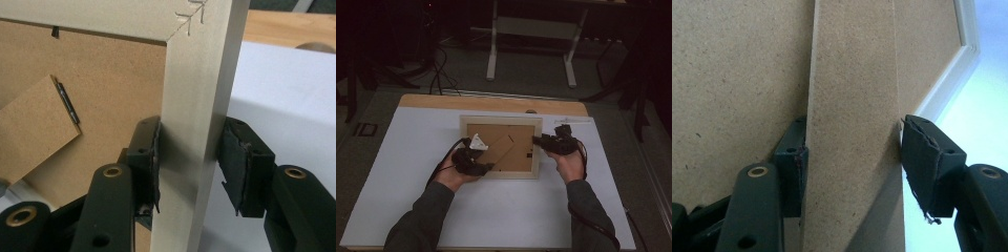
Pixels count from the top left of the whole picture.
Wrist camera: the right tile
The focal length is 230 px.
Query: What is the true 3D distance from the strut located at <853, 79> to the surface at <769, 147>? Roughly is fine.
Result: Around 6cm.
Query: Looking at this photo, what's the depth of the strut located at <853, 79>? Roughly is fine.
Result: I'd estimate 9cm.
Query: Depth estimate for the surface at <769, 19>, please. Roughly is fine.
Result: Around 12cm.
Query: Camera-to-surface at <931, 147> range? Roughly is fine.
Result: Around 7cm.
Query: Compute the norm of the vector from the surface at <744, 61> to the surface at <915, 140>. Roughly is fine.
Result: ~9cm
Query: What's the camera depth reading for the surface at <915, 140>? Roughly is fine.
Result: The camera is 8cm from the surface at <915, 140>.
